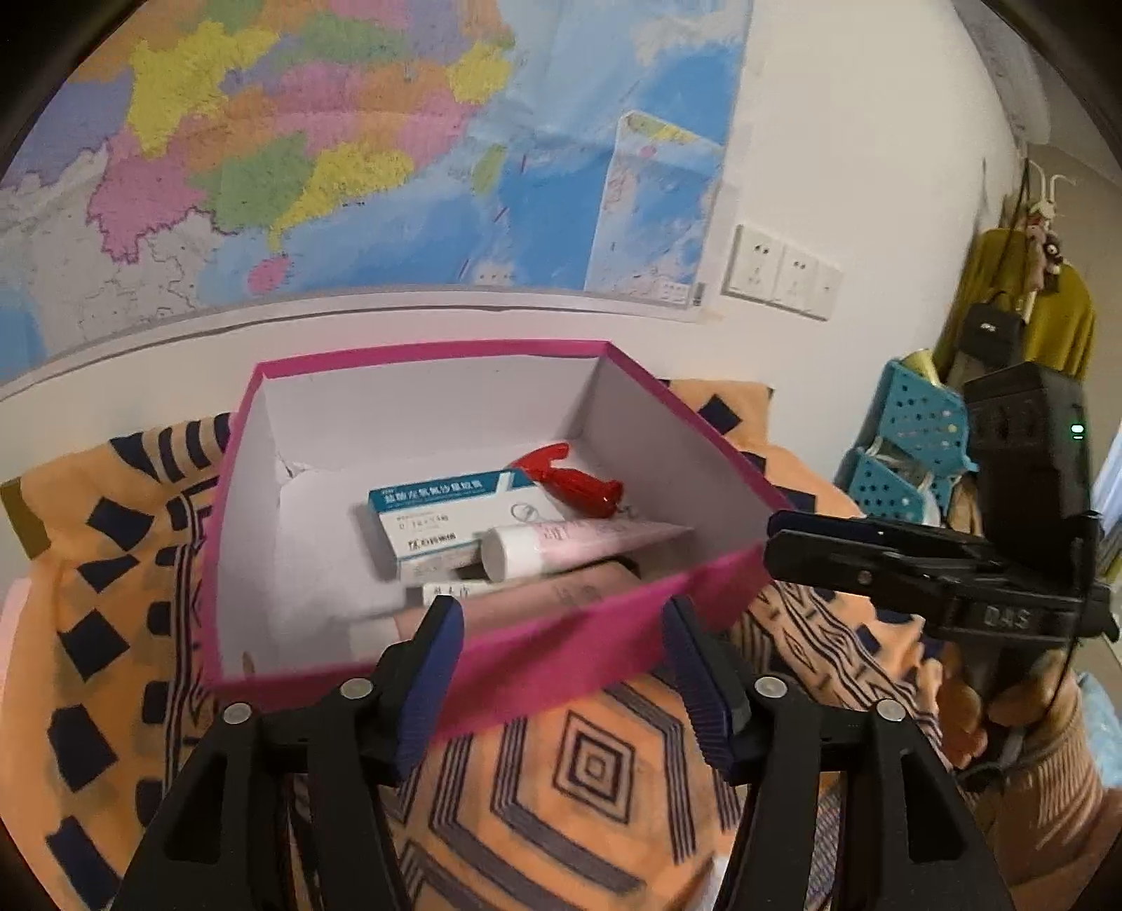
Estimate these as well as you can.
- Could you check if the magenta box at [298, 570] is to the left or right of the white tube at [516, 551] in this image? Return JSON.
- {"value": "left"}
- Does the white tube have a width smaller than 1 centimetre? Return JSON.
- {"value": false}
